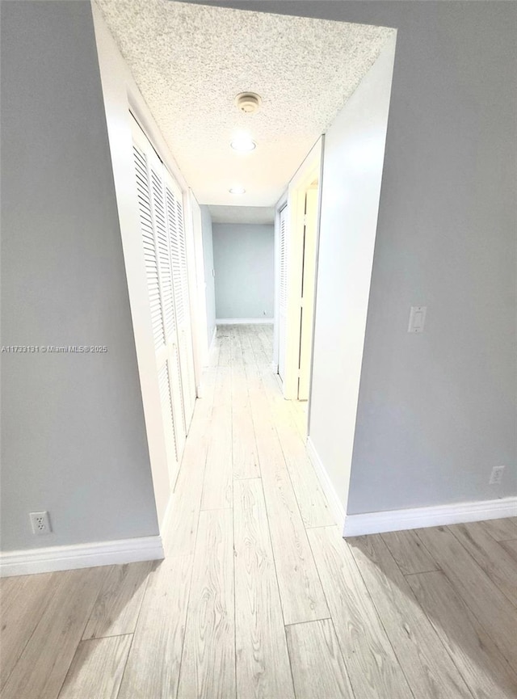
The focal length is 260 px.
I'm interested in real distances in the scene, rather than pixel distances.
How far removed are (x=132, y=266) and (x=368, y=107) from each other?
115 centimetres

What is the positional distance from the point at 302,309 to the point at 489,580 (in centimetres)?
217

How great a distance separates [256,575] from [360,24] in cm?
215

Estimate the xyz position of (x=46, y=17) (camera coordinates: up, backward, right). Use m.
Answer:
(0.96, -0.75, -0.62)

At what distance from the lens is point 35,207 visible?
2.81 feet

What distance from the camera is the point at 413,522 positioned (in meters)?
1.40

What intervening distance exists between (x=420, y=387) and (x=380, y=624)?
97 centimetres

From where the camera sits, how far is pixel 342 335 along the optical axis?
4.49 ft

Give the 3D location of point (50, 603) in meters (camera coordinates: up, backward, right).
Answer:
(-1.07, -1.09, -0.88)

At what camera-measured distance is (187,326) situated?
253 cm

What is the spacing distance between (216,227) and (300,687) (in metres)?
6.87

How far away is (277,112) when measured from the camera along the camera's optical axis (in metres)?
1.32

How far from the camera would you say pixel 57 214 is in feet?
2.86

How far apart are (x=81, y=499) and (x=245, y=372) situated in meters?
2.60

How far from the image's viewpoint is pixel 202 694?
85cm

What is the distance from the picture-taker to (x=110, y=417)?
1.07 meters

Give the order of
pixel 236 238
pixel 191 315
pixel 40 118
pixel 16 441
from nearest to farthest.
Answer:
pixel 40 118 < pixel 16 441 < pixel 191 315 < pixel 236 238

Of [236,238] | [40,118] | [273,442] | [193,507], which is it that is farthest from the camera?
[236,238]

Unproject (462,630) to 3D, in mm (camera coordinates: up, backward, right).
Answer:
(-1093, -1002, 793)

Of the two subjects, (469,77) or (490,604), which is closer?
(469,77)

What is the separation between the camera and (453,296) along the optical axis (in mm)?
1109

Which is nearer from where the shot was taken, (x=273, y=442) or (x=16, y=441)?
(x=16, y=441)

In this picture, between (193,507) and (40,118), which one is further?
(193,507)
